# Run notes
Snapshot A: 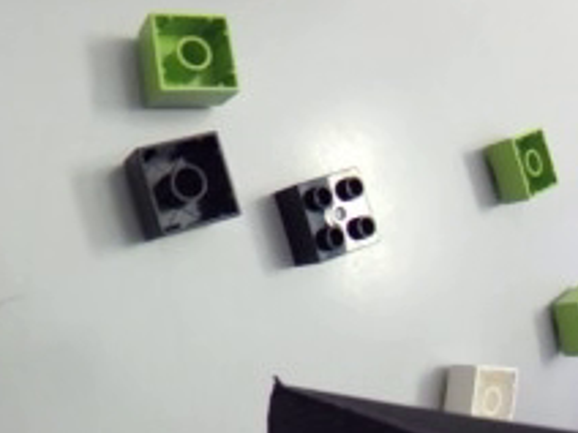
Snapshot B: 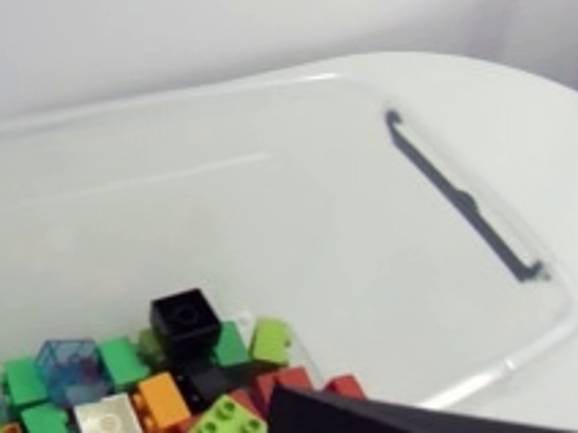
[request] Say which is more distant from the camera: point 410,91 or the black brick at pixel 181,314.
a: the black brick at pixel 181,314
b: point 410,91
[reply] b
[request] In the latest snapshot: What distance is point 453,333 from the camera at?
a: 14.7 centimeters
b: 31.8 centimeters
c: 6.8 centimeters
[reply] b
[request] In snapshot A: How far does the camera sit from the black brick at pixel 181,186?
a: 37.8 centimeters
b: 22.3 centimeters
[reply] b
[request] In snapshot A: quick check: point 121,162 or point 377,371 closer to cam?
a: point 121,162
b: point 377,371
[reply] a
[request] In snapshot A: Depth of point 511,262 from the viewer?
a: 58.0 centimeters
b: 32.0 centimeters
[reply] b
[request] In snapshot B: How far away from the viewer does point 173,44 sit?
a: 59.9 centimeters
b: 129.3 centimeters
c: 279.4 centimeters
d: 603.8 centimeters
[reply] a
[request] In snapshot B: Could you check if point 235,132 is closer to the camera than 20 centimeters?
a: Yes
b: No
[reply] b
